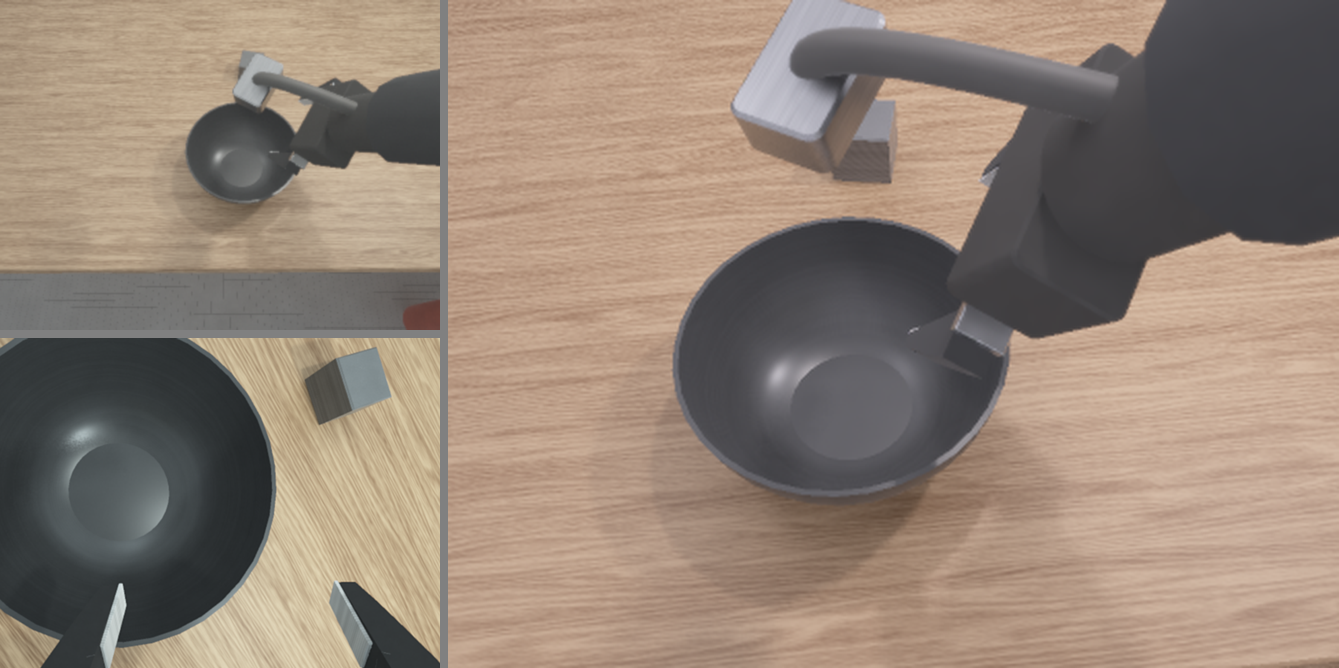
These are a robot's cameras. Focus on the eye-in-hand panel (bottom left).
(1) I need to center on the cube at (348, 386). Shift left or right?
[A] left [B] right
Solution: B
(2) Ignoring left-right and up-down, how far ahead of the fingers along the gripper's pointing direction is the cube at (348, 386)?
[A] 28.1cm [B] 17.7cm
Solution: B
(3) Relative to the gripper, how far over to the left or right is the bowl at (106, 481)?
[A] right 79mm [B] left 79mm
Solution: B
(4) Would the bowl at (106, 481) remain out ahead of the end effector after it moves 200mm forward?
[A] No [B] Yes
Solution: A
